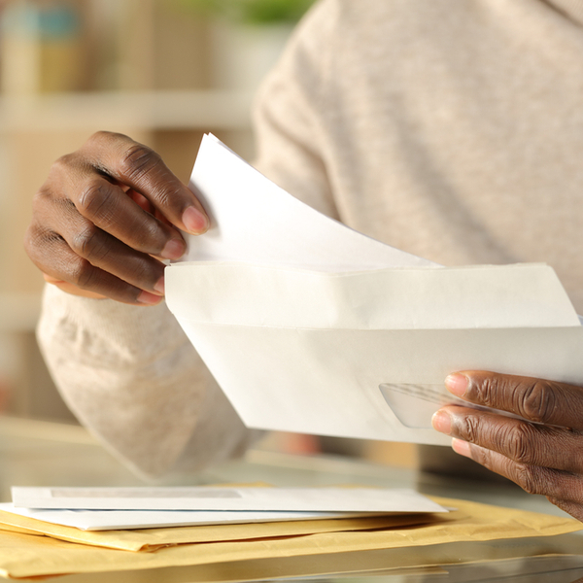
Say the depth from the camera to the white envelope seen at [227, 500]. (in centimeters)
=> 56.6 centimeters
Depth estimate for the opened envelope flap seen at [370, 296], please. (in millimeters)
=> 520 millimeters
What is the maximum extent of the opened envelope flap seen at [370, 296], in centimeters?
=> 18.6 centimeters
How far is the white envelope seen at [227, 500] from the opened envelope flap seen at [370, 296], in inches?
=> 5.2 inches
